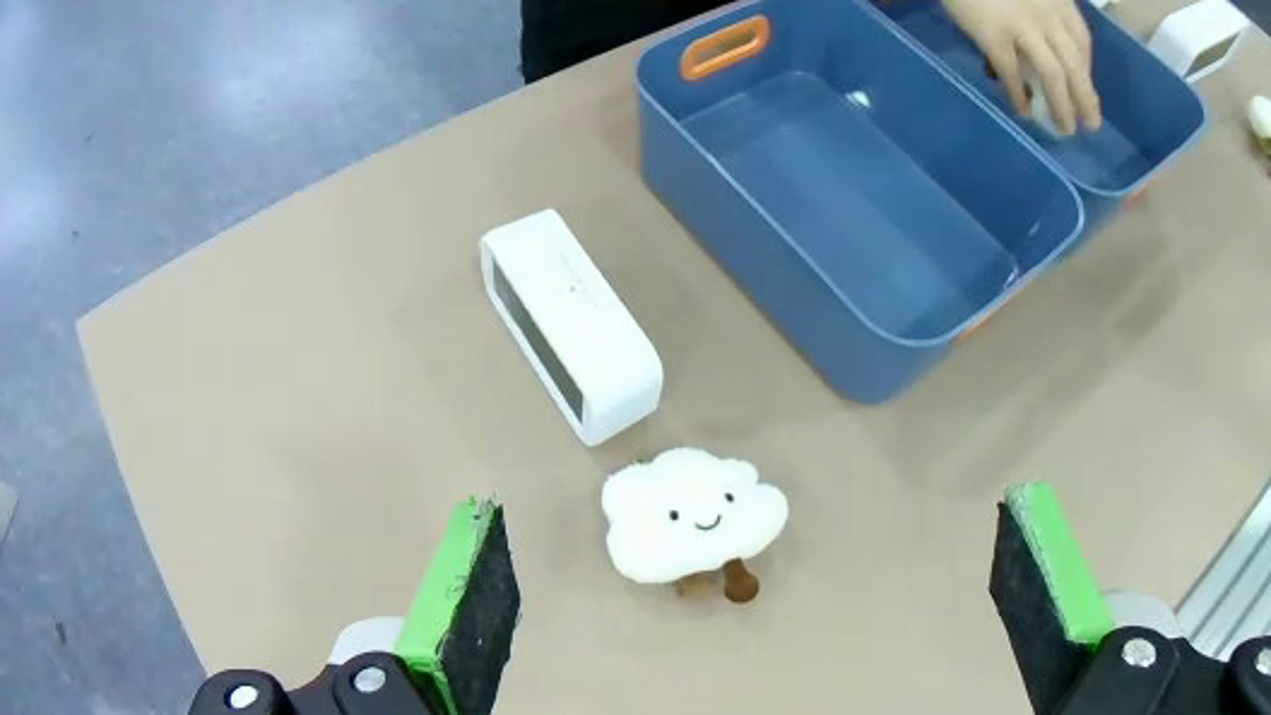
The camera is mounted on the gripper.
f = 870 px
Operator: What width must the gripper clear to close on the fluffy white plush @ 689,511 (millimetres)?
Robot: 96 mm
